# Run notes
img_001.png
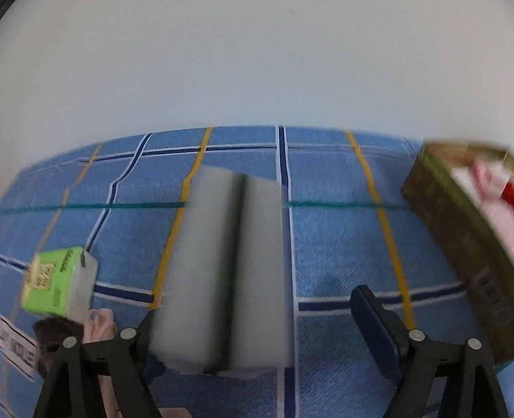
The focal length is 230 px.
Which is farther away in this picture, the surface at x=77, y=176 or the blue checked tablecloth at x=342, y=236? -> the surface at x=77, y=176
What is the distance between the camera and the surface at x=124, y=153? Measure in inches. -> about 8.8 inches
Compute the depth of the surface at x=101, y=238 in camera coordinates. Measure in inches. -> about 6.3 inches
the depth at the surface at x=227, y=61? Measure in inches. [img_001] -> about 8.2 inches
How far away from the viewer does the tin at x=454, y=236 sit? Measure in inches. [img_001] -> about 5.2 inches
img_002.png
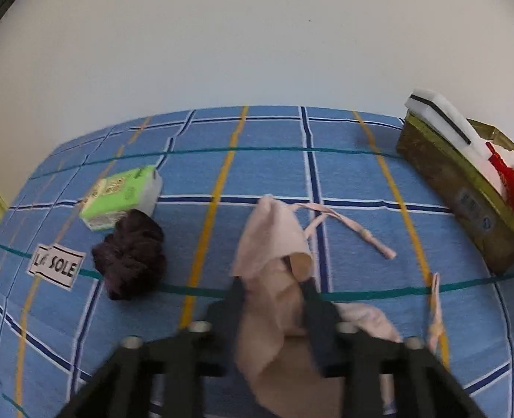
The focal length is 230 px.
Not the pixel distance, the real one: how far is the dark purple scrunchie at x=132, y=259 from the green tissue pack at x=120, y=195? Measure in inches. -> about 2.6 inches
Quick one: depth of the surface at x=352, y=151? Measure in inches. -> about 8.6 inches
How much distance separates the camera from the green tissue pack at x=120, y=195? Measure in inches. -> about 6.3 inches
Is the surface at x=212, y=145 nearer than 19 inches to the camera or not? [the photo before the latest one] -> yep
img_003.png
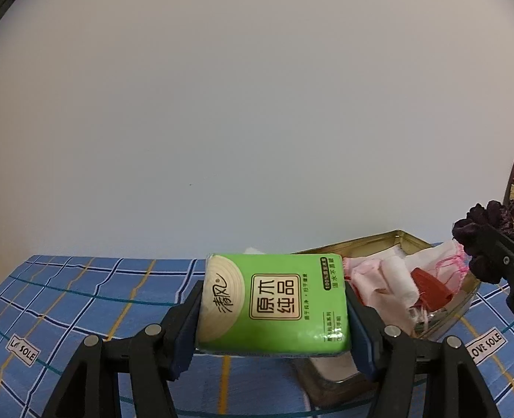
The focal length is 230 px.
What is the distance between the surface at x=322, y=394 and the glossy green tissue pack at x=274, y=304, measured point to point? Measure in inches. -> about 4.7 inches
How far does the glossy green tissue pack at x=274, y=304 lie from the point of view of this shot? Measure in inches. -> about 3.8 inches
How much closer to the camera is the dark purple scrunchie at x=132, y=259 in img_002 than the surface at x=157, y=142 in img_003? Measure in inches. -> 9.1 inches
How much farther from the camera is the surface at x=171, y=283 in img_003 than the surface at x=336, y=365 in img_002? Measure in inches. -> 11.3 inches
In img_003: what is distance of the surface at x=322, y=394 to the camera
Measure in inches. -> about 5.1 inches
